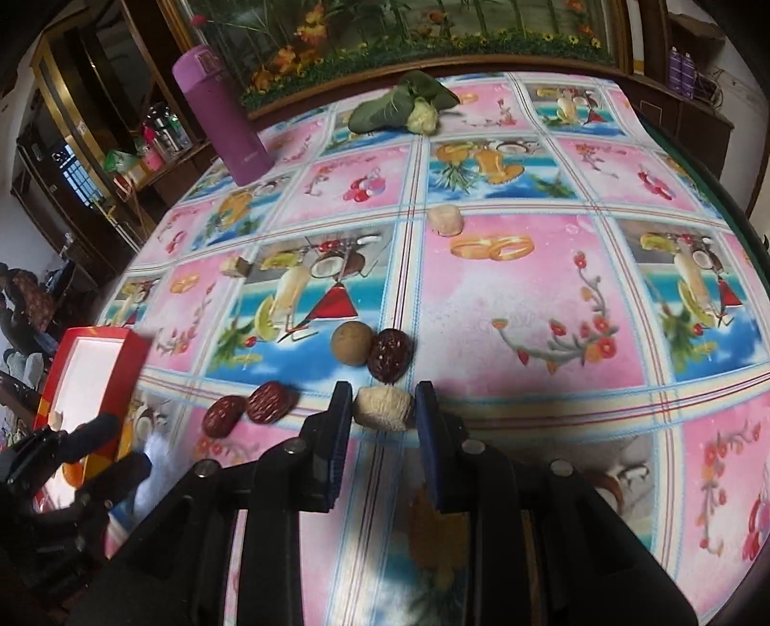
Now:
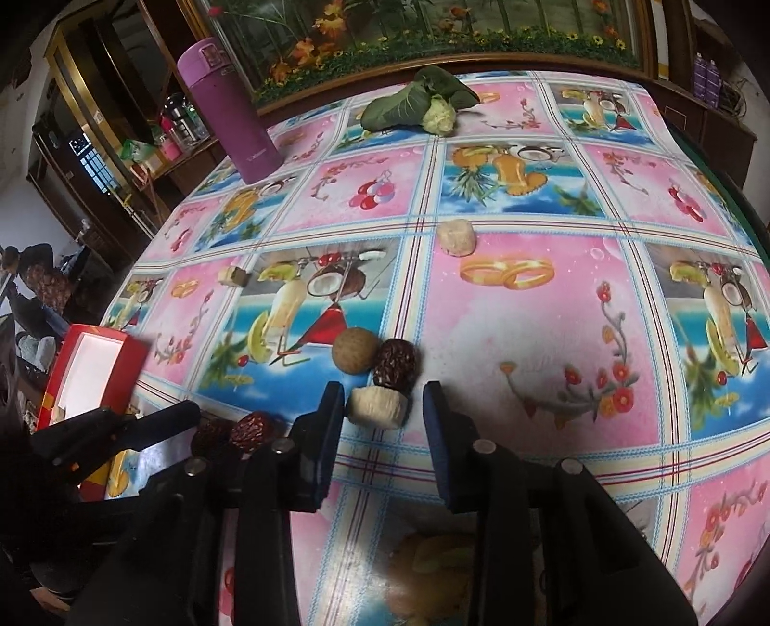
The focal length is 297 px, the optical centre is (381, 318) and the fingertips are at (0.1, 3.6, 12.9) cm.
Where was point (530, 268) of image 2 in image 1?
[512, 243]
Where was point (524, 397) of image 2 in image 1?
[516, 347]
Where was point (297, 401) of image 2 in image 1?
[308, 370]
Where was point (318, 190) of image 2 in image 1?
[311, 187]
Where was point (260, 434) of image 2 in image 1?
[276, 400]
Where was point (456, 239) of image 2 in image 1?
[445, 220]
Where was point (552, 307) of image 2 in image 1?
[534, 273]
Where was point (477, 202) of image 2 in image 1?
[461, 191]
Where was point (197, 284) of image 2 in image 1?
[198, 278]
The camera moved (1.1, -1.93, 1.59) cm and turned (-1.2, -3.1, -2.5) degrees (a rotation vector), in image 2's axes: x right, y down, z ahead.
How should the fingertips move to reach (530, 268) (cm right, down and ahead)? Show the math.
In image 1: (512, 243)
Lens distortion: too large to triangulate
Depth ≈ 15.0 cm
Right of the camera ≈ 8.4 cm
Down from the camera ≈ -2.8 cm
From the fingertips = (right, down, depth) - fingertips = (8.4, -2.8, 15.0) - (0.1, 3.6, 12.9) = (8.3, -6.4, 2.1) cm
Between the fingers? no
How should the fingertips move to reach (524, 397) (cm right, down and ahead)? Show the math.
In image 1: (516, 347)
Lens distortion: too large to triangulate
Depth ≈ 11.5 cm
Right of the camera ≈ 6.2 cm
Down from the camera ≈ 3.5 cm
From the fingertips = (right, down, depth) - fingertips = (6.2, 3.5, 11.5) - (0.1, 3.6, 12.9) = (6.1, -0.1, -1.4) cm
Between the fingers? no
